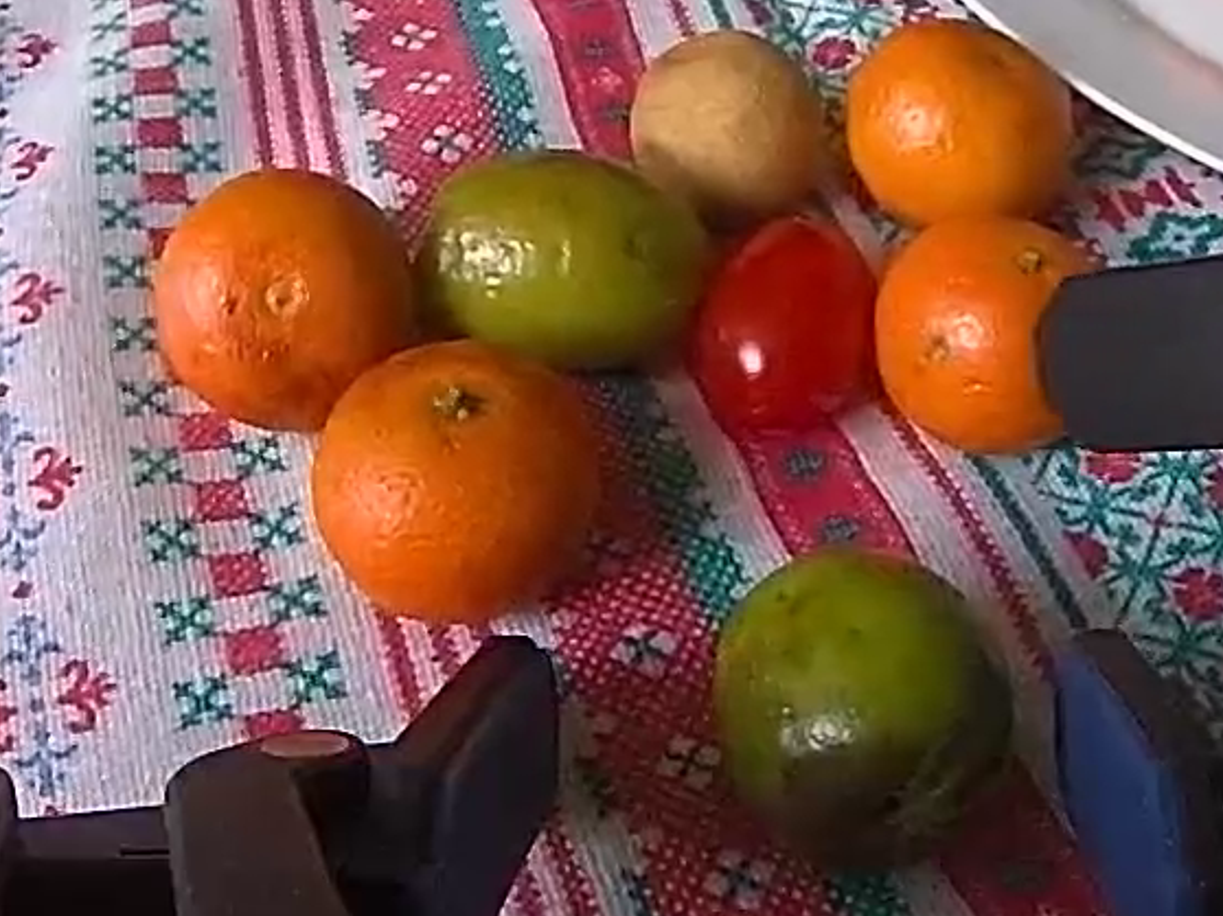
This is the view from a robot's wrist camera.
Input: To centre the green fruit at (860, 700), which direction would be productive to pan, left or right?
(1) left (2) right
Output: (2) right
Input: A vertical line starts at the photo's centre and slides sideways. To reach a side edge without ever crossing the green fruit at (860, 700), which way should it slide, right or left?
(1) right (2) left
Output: (2) left
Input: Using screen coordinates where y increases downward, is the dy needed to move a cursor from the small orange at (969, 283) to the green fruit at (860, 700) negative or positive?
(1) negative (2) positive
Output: (2) positive
